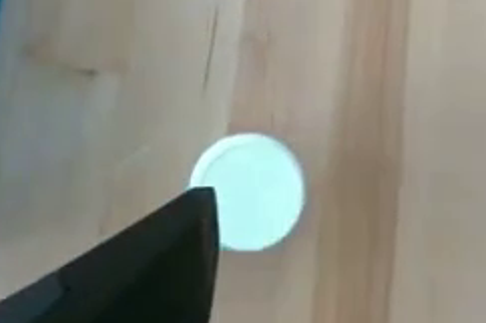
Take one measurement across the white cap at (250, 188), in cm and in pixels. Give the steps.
Real span: about 3.6 cm
Edge pixels: (224, 138), (278, 239)
Span in the image = sqrt((278 - 224)^2 + (239 - 138)^2) = 115 px
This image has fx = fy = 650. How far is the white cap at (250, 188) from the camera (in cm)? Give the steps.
Depth = focal length * real span / span in the image = 650 * 3.6 / 115 = 20.3 cm
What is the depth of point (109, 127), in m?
0.268
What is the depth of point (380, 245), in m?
0.281
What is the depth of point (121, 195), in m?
0.266
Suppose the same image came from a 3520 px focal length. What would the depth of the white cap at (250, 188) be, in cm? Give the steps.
Depth = focal length * real span / span in the image = 3520 * 3.6 / 115 = 110.2 cm
